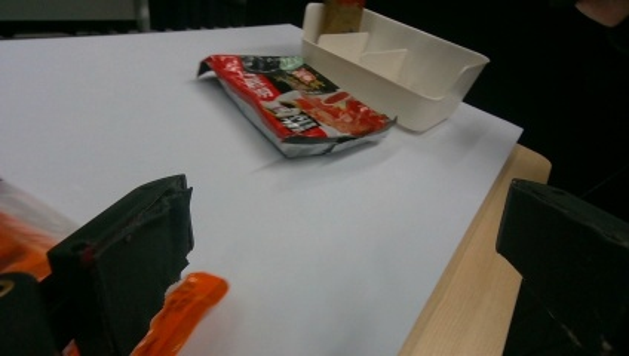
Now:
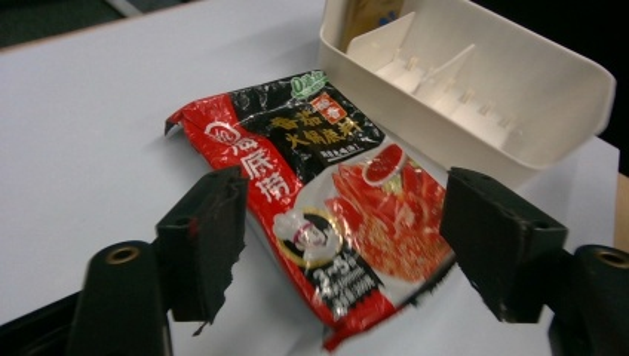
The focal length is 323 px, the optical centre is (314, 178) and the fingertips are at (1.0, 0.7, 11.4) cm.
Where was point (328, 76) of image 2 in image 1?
[306, 60]
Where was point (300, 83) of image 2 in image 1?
[286, 61]
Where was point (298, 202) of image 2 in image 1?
[277, 99]
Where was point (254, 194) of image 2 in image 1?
[250, 93]
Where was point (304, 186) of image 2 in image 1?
[282, 94]
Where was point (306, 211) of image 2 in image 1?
[281, 101]
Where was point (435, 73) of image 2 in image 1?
[372, 53]
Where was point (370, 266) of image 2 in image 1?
[315, 119]
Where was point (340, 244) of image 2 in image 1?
[299, 112]
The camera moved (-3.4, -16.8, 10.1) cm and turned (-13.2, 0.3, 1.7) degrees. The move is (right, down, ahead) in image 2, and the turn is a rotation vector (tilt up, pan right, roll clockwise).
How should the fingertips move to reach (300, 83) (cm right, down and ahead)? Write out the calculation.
In image 1: (286, 61)
Lens distortion: small
Corrected for the turn = (286, 61) rotated by (13.2, -0.3, -1.7) degrees = (276, -32)
Disparity in y = -32 − 83 = -115 px
Pixels from centre = -32 − 178 = -210 px
Depth = (focal length × move down − pixels from centre × move ahead) ÷ disparity = (323 × (-16.8) − (-210) × 10.1) ÷ (-115) = (-5426.4 − (-2121)) ÷ (-115) = -3305.4 ÷ (-115) = 28.7 cm
Right of the camera = (x − centre x) × depth ÷ focal length = (300 − 314) × 28.7 ÷ 323 = -1.2 cm
Down from the camera = (y − centre y) × depth ÷ focal length = (83 − 178) × 28.7 ÷ 323 = -8.4 cm
From the fingertips = (right, down, depth) − fingertips = (-1.2, -8.4, 28.7) − (1.0, 0.7, 11.4) = (-2.2, -9.1, 17.3) cm
Between the fingers? no
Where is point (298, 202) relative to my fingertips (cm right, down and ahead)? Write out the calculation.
In image 1: (277, 99)
Lens distortion: small
Corrected for the turn = (277, 99) rotated by (13.2, -0.3, -1.7) degrees = (268, 15)
Disparity in y = 15 − 202 = -187 px
Pixels from centre = 15 − 178 = -163 px
Depth = (focal length × move down − pixels from centre × move ahead) ÷ disparity = (323 × (-16.8) − (-163) × 10.1) ÷ (-187) = (-5426.4 − (-1646.3)) ÷ (-187) = -3780.1 ÷ (-187) = 20.2 cm
Right of the camera = (x − centre x) × depth ÷ focal length = (298 − 314) × 20.2 ÷ 323 = -1.0 cm
Down from the camera = (y − centre y) × depth ÷ focal length = (202 − 178) × 20.2 ÷ 323 = 1.5 cm
From the fingertips = (right, down, depth) − fingertips = (-1.0, 1.5, 20.2) − (1.0, 0.7, 11.4) = (-2.0, 0.8, 8.8) cm
Between the fingers? no
